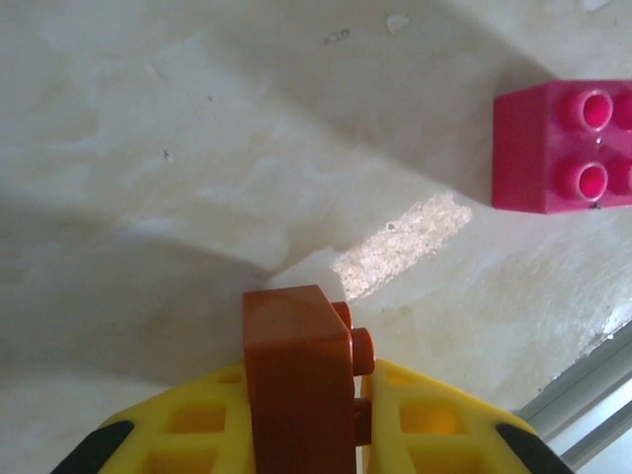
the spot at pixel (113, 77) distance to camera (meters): 0.09
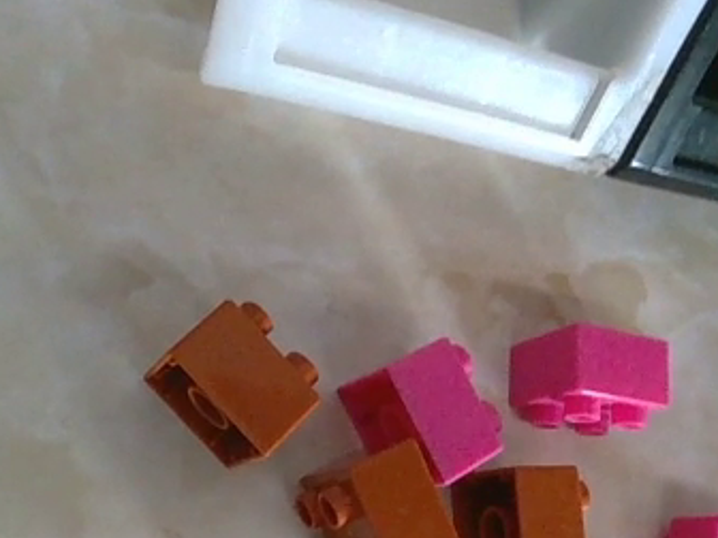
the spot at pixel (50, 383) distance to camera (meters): 0.20
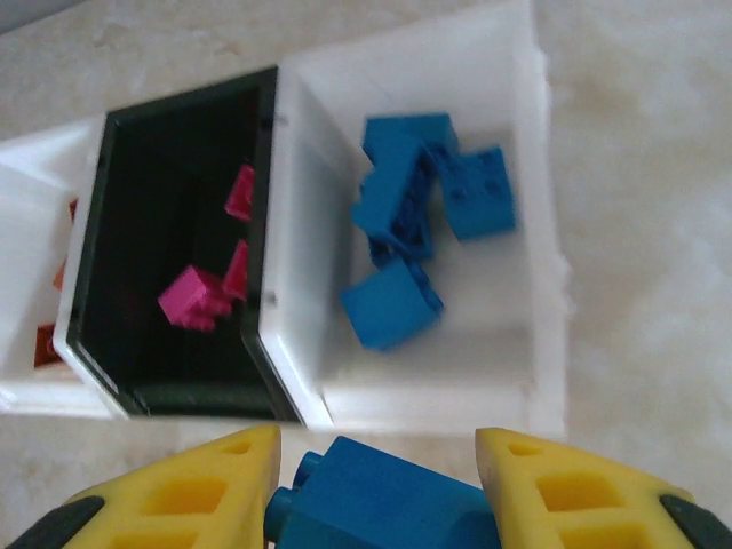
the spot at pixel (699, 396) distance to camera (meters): 0.20
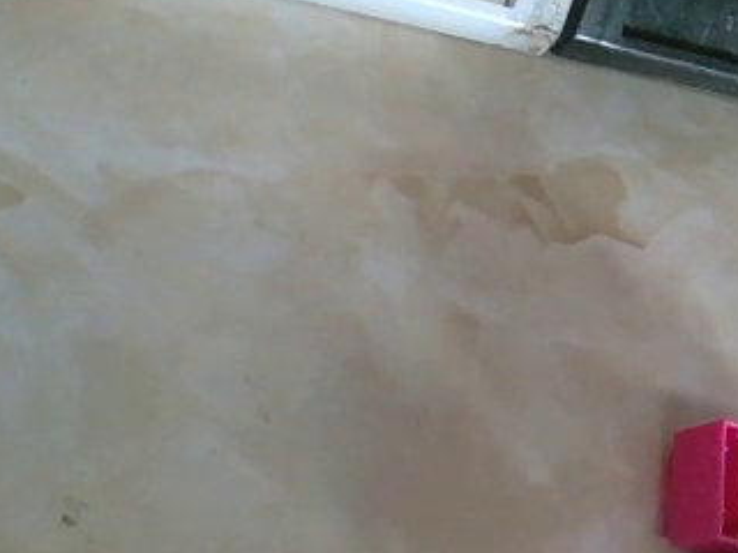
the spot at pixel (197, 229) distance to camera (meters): 0.21
